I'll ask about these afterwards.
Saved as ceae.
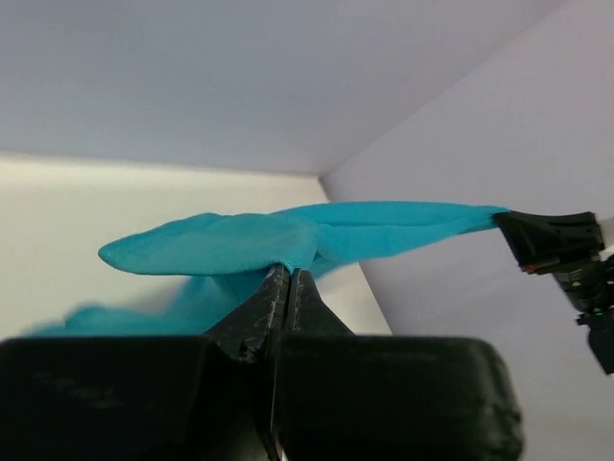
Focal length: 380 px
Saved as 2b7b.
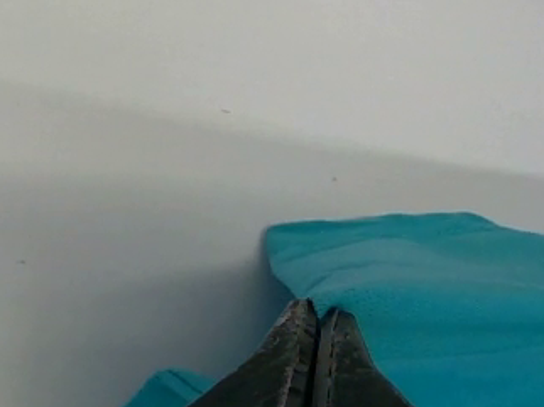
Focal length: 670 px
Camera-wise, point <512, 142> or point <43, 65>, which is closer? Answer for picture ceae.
Checking point <512, 142> against point <43, 65>, the one with less depth is point <43, 65>.
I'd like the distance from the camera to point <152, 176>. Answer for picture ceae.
Along the camera's viewing axis, point <152, 176> is 63.1 cm out.
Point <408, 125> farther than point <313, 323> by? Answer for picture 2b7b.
How much farther point <408, 125> is than point <313, 323> from the camera: 17.3 cm.
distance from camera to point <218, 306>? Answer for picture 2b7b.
The picture puts point <218, 306> at a depth of 24.8 cm.
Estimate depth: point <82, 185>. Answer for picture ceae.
The depth of point <82, 185> is 53.1 cm.
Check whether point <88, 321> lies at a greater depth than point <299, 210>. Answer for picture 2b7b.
no
